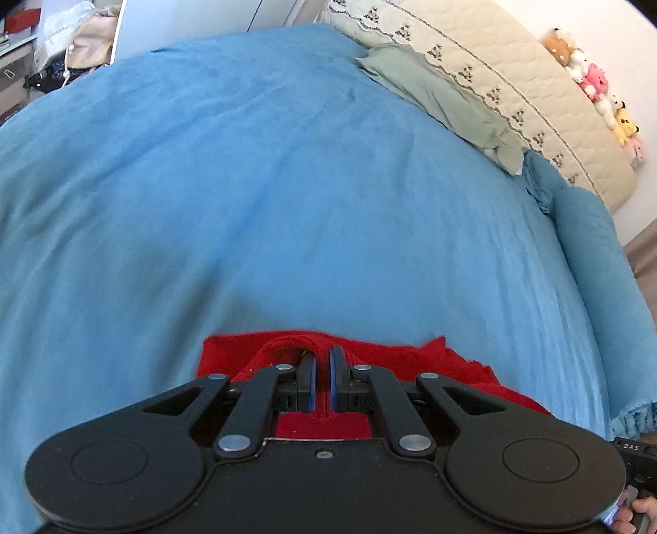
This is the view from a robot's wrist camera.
Camera distance of the spot at pixel [415, 396]?
=> Around 0.091 m.
Between the spot at pixel [260, 386] and the spot at pixel [552, 381], how far is it?
=> It comes to 0.497 m.
Checking: how far is the spot at pixel [345, 424] from my camera right now?
=> 0.164 m from the camera.
